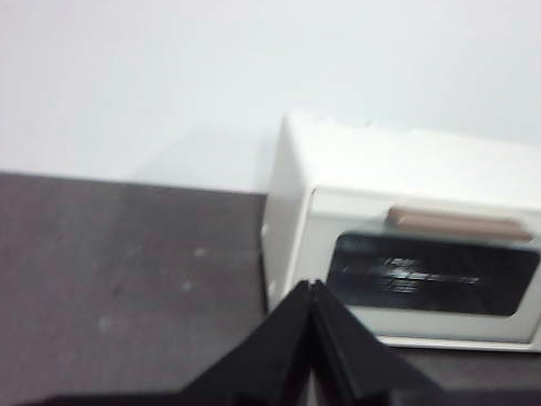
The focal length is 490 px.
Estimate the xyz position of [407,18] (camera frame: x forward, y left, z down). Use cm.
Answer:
(74.2, -20.8, -28.2)

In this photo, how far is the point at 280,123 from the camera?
0.802 m

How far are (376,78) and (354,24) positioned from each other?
0.092m

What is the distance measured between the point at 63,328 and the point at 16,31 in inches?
16.55

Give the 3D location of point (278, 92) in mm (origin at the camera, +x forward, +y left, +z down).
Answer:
(776, -12, -173)

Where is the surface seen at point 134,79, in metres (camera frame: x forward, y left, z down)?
(0.742, 0.196, -0.180)

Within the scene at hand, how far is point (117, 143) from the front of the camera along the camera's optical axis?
78.4cm

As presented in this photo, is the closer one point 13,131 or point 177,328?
point 177,328

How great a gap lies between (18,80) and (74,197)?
17.8 centimetres

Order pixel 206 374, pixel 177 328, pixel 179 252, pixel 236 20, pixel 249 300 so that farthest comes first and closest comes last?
pixel 236 20 > pixel 179 252 > pixel 249 300 > pixel 177 328 > pixel 206 374

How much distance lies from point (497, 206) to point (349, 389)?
1.404 ft

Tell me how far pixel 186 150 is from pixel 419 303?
45.2 cm

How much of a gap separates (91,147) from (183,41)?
0.216 meters

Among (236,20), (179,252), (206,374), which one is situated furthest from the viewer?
(236,20)

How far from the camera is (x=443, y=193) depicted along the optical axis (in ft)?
1.486

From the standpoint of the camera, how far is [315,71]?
767 millimetres

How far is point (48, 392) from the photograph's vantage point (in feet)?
1.473

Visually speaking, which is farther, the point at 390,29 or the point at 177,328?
the point at 390,29

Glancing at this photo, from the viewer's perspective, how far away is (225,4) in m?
0.708

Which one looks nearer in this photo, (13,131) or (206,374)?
(206,374)

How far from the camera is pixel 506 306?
52.7 cm

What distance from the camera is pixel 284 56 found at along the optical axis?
2.462ft

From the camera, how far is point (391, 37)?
755mm
